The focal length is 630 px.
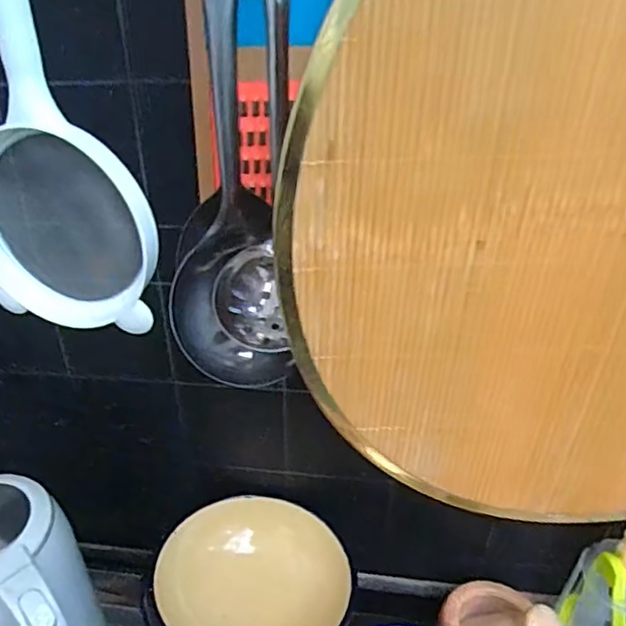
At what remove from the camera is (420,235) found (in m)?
0.32

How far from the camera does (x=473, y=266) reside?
0.34 m

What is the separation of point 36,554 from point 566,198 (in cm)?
48.7

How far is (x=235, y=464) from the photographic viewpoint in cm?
70.4

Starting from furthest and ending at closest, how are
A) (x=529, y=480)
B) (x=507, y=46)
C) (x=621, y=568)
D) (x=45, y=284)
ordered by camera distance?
(x=621, y=568) → (x=529, y=480) → (x=45, y=284) → (x=507, y=46)

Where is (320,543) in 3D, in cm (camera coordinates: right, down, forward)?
(0.6, 23.1, 62.0)

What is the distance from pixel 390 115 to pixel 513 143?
0.196 ft

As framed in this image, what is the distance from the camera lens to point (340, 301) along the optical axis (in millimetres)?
338

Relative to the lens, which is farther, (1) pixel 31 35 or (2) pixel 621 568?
(2) pixel 621 568

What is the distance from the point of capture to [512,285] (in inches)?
13.58

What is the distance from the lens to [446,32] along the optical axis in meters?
0.27

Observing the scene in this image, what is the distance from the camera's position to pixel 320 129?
0.29 metres

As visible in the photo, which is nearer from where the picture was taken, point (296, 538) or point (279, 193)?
point (279, 193)

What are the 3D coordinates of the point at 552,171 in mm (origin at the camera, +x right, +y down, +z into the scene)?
(111, -66, 314)

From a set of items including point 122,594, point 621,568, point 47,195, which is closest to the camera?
point 47,195

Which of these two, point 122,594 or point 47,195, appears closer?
point 47,195

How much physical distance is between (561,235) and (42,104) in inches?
10.66

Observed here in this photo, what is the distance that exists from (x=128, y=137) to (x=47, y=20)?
8.1 cm

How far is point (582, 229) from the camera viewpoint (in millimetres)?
332

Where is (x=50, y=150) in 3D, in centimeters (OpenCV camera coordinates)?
(-14.2, -8.8, 32.8)

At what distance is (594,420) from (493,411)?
6.8 cm

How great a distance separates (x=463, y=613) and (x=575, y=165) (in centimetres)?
50.4

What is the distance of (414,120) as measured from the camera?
29.2 centimetres
